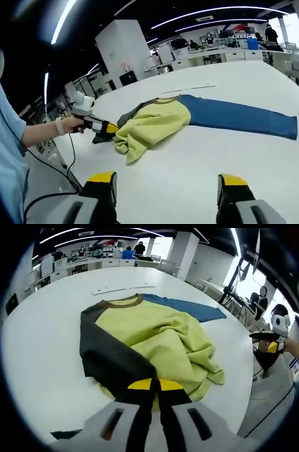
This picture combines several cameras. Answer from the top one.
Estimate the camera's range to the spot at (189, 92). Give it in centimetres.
50.1cm.

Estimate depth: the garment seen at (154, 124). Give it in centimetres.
32.1cm.

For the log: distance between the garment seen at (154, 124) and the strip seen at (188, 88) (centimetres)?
32.5cm.

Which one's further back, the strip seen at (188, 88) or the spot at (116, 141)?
The strip seen at (188, 88).

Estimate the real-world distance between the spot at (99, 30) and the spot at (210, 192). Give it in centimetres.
404.4cm.

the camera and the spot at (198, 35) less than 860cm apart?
Yes.

